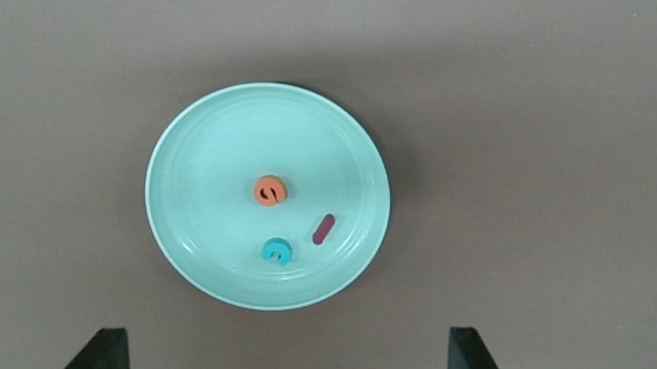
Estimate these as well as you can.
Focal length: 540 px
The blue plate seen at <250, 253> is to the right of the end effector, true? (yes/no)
No.
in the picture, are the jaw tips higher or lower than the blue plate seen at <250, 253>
In the picture, the jaw tips appear lower than the blue plate seen at <250, 253>.
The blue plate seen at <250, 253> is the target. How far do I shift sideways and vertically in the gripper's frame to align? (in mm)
The gripper should go 54 mm left and 68 mm down.
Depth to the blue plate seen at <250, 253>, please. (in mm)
Estimated at 471 mm.
